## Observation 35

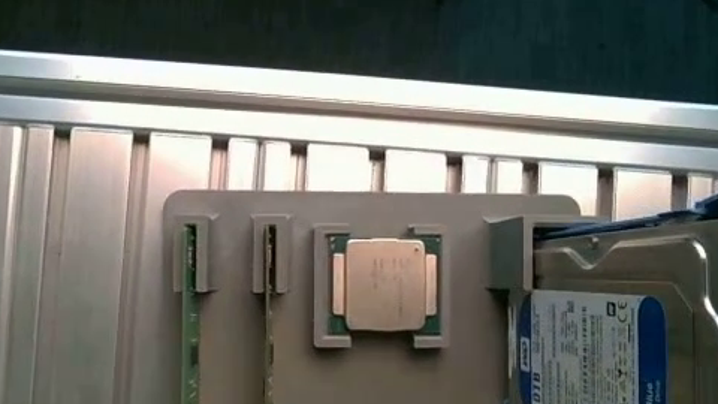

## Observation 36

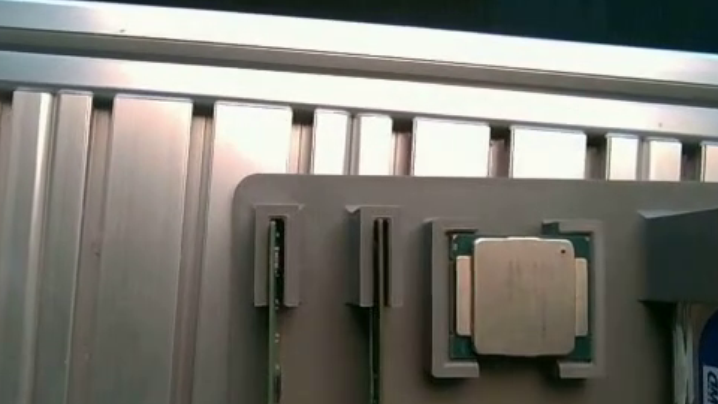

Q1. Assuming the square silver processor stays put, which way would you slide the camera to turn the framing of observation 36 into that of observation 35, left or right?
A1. right

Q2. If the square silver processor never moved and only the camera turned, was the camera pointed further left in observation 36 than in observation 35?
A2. yes

